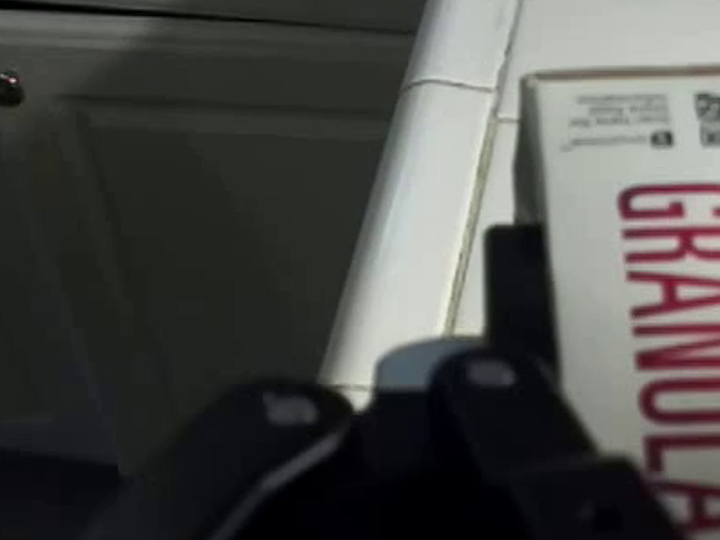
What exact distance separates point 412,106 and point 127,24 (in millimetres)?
494

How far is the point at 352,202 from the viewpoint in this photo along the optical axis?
1.046 m

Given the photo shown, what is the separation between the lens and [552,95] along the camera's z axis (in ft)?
0.541

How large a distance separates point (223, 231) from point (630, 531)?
1.019 m

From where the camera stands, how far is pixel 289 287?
1136mm

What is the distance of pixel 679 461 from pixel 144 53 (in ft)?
2.897

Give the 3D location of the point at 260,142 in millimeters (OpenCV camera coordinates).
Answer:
(-76, -99, 1020)

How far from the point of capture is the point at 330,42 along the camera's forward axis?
0.933 metres

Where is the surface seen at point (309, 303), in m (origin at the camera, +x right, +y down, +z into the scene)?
(-0.042, 0.027, 1.146)

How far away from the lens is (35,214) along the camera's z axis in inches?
45.15

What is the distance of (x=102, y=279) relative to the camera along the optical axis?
1.194 meters

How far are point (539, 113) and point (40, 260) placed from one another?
1.072m

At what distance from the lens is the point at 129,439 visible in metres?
1.383

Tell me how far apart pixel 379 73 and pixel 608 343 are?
815 mm

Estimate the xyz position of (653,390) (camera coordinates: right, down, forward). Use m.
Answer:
(0.032, 0.013, 0.144)

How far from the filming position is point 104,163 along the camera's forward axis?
1.081m

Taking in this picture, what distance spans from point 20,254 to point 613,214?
42.74 inches

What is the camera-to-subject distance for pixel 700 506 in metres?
0.137

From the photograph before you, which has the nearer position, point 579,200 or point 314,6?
point 579,200
